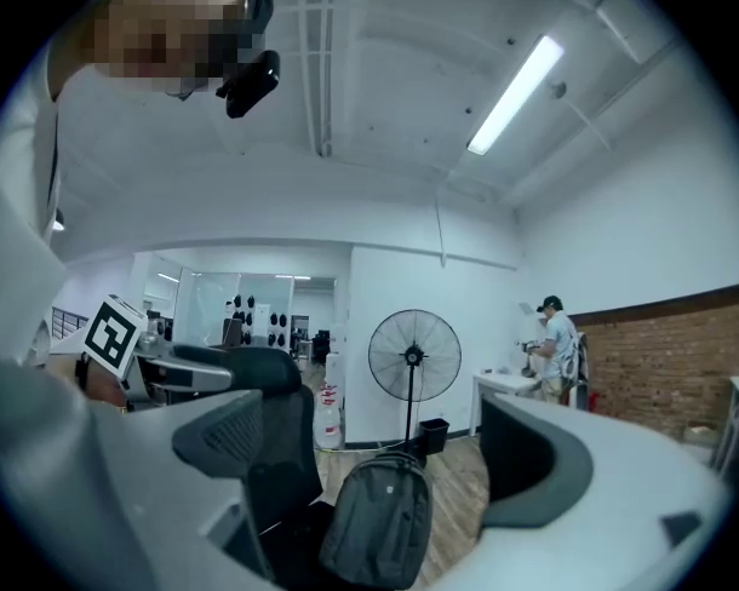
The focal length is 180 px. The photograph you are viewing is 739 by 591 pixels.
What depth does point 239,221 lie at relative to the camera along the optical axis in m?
1.742

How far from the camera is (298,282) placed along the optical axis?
617.5cm

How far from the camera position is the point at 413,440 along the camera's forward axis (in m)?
1.612

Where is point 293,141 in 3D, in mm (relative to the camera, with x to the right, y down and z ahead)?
(-975, -2033, 1897)

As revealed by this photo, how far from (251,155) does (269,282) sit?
241.9cm

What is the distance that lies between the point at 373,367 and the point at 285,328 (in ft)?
8.565

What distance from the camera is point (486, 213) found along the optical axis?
2.255m

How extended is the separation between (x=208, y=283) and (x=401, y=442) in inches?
185.10

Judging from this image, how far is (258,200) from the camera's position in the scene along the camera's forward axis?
181.6cm

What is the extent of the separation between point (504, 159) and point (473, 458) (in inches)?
133.63

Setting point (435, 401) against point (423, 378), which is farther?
point (435, 401)

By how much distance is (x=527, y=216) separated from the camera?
2.121 m

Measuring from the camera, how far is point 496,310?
6.673ft

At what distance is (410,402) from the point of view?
1448 millimetres

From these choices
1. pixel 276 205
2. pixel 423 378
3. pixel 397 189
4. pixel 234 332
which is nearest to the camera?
pixel 423 378

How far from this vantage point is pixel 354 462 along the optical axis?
52.21 inches

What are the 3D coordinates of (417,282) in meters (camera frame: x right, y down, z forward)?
(0.517, -0.139, 1.941)

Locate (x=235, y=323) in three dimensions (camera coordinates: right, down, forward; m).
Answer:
(-1.421, 0.292, 1.669)

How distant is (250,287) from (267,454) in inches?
150.64

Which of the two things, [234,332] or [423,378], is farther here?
[234,332]

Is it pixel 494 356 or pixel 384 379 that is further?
pixel 494 356

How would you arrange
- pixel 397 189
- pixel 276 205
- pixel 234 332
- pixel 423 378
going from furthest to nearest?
pixel 397 189, pixel 276 205, pixel 234 332, pixel 423 378

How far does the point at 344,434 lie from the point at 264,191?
2.889 metres
